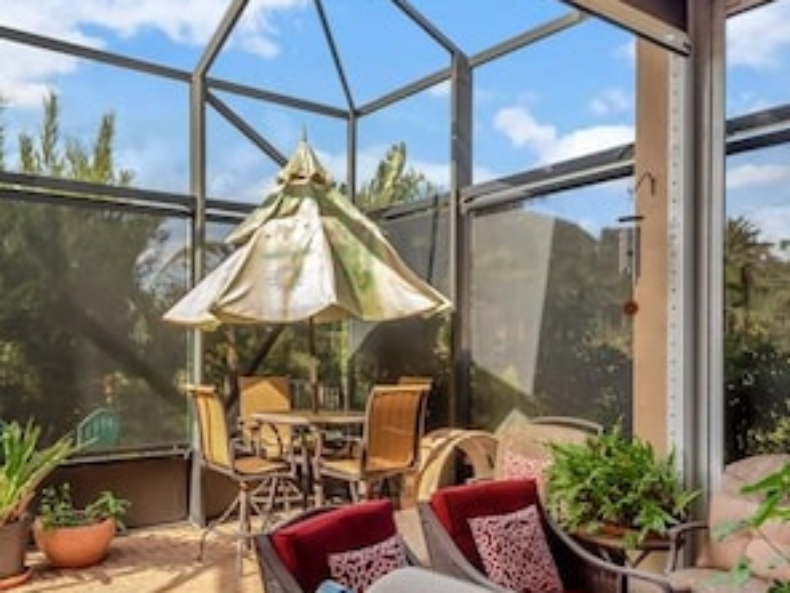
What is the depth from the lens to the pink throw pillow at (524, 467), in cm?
427.1
